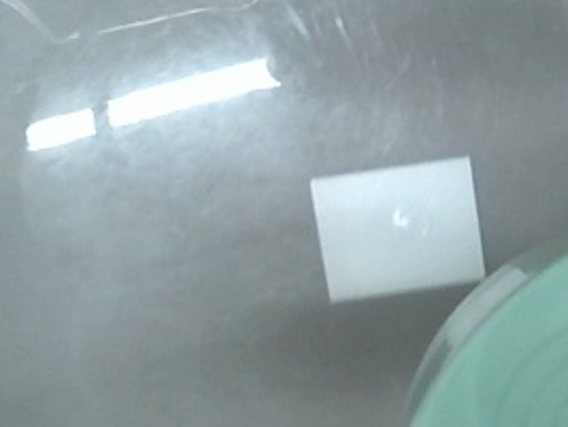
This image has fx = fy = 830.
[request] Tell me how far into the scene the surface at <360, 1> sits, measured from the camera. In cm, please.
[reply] 22.2 centimeters
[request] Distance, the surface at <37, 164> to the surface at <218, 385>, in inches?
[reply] 3.1 inches
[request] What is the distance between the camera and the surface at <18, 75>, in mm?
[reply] 239 millimeters
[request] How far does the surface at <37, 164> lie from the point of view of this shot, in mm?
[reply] 243 millimeters
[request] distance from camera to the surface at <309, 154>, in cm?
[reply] 23.2 centimeters
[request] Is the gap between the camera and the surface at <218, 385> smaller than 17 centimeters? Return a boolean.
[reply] false
